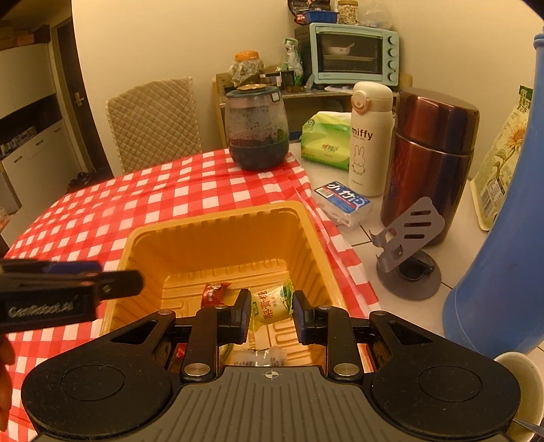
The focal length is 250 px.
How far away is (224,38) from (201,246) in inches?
48.28

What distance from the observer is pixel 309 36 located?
2.720 ft

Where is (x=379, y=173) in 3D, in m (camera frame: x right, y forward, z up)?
(0.176, 0.375, 0.098)

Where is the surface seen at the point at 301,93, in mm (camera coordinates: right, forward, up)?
(130, 938, 588)

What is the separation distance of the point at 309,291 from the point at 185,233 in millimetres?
157

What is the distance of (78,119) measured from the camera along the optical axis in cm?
222.0

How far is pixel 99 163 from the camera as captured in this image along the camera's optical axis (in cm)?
265.2

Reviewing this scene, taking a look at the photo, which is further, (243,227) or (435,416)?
(243,227)

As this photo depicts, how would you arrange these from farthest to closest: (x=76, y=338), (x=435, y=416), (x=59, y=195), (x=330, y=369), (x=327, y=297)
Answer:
(x=59, y=195) → (x=76, y=338) → (x=327, y=297) → (x=330, y=369) → (x=435, y=416)

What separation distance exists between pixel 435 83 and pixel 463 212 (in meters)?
0.802

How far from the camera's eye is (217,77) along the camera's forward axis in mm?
977

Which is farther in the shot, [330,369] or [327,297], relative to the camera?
[327,297]

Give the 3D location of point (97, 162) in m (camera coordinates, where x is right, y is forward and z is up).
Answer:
(-2.234, 2.642, 0.931)

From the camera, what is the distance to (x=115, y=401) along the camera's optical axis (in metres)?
0.039

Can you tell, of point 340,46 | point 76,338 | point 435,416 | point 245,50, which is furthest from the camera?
point 245,50

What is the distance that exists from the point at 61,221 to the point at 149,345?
608mm

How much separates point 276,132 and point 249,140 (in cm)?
5.3

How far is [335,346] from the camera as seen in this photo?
0.068 m

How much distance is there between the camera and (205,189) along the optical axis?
1.521 ft

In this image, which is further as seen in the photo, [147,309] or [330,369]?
[147,309]

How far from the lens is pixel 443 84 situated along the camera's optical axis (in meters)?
0.714

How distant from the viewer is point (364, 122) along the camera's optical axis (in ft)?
1.077

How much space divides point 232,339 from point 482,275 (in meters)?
0.221
